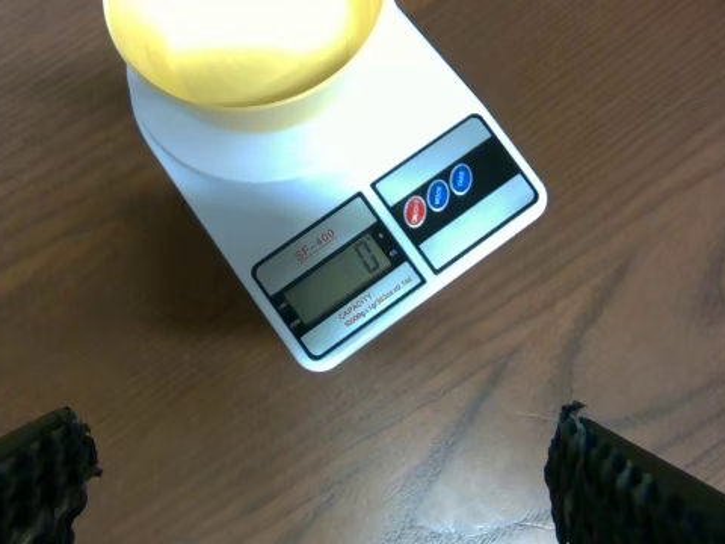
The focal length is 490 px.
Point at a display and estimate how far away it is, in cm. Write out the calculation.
Location: (358, 265)
Endpoints: (295, 309), (380, 249)
Size in pixels = sqrt((380 - 295)**2 + (309 - 249)**2) = 104 px
Physical size ~ 5.1 cm
Distance from the camera = focal length * physical size / size in pixels = 490 * 5.1 / 104 = 24.0 cm
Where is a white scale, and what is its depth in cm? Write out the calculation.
Location: (352, 204)
Endpoints: (210, 234), (448, 65)
Size in pixels = sqrt((448 - 210)**2 + (234 - 65)**2) = 292 px
Physical size ~ 15.0 cm
Distance from the camera = focal length * physical size / size in pixels = 490 * 15.0 / 292 = 25.2 cm
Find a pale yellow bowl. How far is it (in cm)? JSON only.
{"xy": [240, 58], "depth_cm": 23.8}
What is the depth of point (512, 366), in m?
0.245
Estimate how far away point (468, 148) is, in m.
0.246
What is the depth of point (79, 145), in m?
0.280
